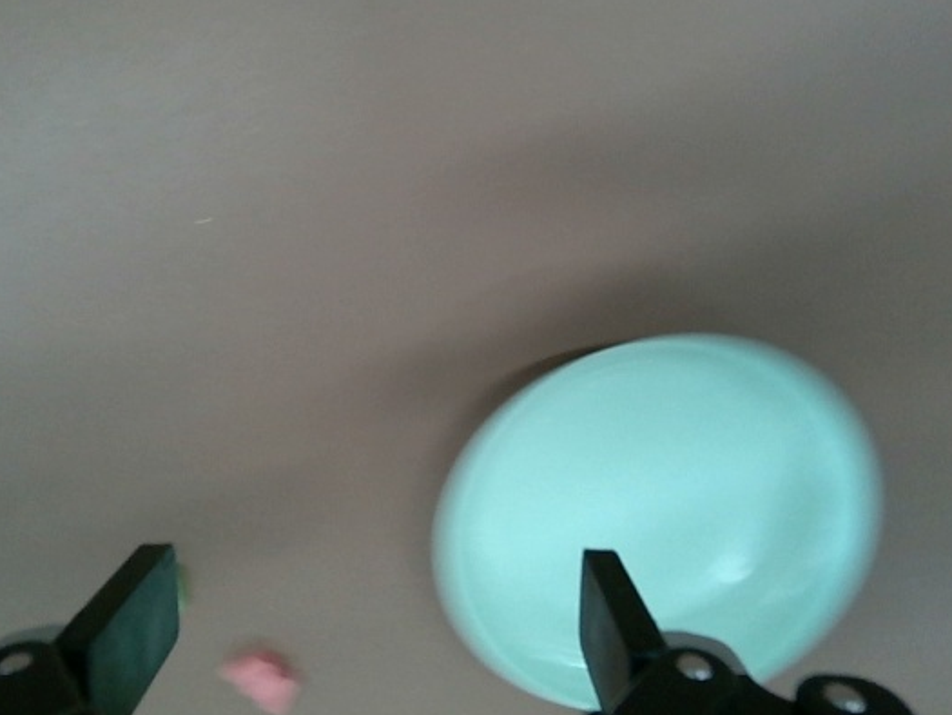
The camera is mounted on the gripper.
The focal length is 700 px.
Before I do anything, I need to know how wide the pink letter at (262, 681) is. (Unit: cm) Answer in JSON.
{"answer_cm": 4.1}
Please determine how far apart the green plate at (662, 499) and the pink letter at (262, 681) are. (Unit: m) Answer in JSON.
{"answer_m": 0.225}
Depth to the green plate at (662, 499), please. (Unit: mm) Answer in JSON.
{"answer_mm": 338}
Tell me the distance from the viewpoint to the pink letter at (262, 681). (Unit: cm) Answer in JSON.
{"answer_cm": 36.2}
